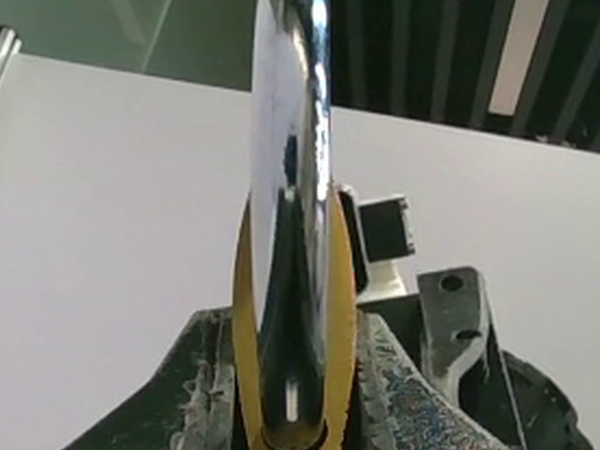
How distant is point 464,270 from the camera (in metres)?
0.284

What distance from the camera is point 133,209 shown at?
0.817 metres

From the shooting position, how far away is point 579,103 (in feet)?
7.344

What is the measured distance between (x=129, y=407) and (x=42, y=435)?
28.31 inches

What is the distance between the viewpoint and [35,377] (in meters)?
0.778

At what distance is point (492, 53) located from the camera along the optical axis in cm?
210.3

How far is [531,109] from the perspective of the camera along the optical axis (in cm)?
231.9

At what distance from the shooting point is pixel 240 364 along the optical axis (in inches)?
3.89

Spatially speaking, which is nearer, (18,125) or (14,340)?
(14,340)

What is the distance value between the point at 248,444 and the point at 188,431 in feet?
0.037

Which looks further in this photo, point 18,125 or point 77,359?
point 18,125

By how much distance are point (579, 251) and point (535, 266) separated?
1.70 inches

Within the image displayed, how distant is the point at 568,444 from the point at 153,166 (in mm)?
558

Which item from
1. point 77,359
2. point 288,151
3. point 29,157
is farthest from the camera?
point 29,157

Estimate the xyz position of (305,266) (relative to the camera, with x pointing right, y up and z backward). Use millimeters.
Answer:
(1, -4, -92)

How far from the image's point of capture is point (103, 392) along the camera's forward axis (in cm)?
77.3

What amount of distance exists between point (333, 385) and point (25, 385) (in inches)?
28.87

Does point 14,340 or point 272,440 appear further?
point 14,340

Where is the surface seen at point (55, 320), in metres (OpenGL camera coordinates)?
(-0.227, -0.089, -0.791)

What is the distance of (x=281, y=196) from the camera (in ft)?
0.294

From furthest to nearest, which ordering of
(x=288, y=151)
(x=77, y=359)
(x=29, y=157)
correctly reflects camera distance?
1. (x=29, y=157)
2. (x=77, y=359)
3. (x=288, y=151)

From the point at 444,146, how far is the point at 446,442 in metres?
0.743

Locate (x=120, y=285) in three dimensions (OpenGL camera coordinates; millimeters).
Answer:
(-168, -57, -799)
